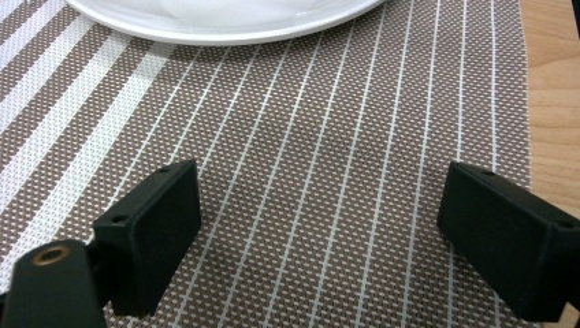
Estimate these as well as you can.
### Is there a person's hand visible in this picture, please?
No, there isn't.

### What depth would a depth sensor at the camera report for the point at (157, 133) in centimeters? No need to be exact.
Depth: 11 cm.

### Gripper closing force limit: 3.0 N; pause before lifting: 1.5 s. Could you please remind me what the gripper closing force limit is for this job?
The gripper closing force limit is 3.0 N.

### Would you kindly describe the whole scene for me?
A brown and white striped woven mat lies on a light wood-coloured surface, with part of a white dish at the top of the view. Two dark gripper fingers reach in from the lower left and right, with nothing held between them.

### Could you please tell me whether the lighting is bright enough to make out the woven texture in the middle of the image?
Yes, it's bright enough.

